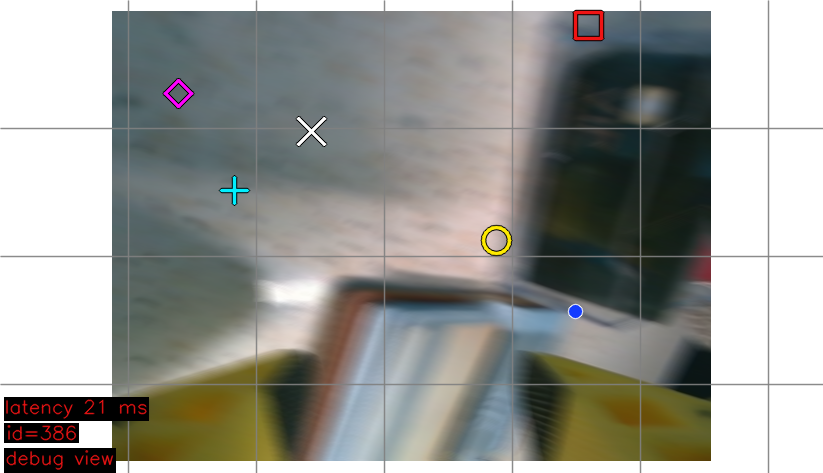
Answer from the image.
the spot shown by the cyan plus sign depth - 9 cm
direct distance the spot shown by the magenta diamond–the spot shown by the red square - 14 cm
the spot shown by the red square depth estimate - 14 cm
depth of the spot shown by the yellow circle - 15 cm
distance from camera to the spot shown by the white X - 9 cm
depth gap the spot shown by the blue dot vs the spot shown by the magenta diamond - 8 cm
